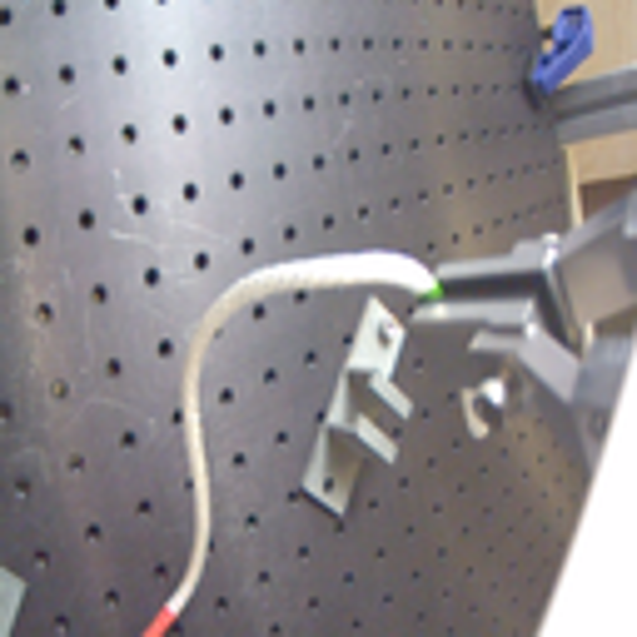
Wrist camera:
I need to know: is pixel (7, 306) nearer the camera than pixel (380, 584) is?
Yep.
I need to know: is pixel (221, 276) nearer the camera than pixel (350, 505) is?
Yep.
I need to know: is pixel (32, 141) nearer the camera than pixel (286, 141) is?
Yep.
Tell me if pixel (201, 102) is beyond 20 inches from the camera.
Nope.
